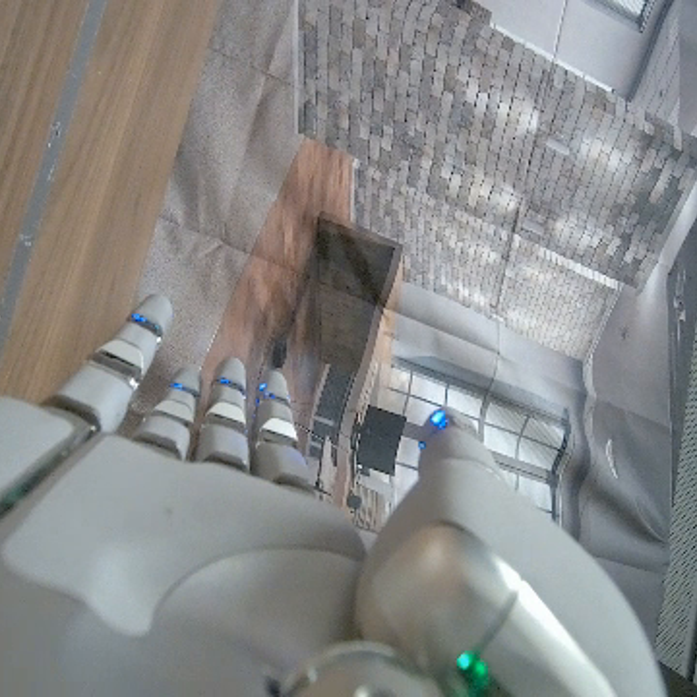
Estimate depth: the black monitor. The black monitor sits about 575 mm away.
